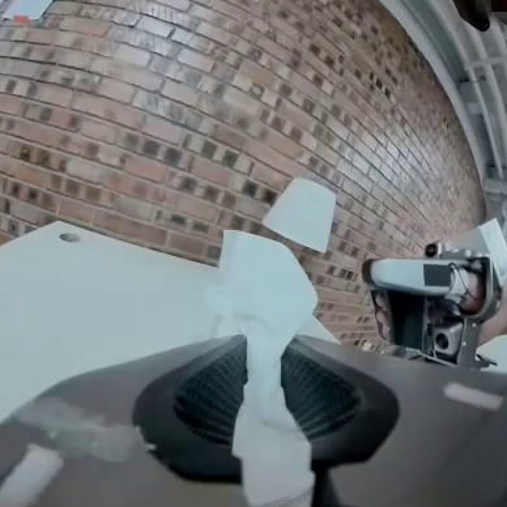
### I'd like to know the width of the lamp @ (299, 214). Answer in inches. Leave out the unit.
6.2

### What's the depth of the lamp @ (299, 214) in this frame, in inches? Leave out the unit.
19.3

